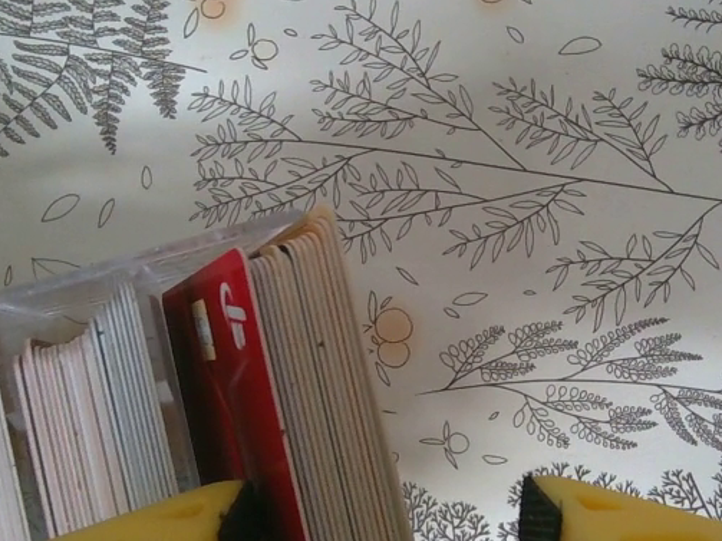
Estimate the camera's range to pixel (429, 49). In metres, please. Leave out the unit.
0.158

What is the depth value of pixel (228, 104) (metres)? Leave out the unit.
0.161

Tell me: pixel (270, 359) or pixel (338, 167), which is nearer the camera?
pixel (270, 359)

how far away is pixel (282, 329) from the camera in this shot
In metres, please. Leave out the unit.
0.079

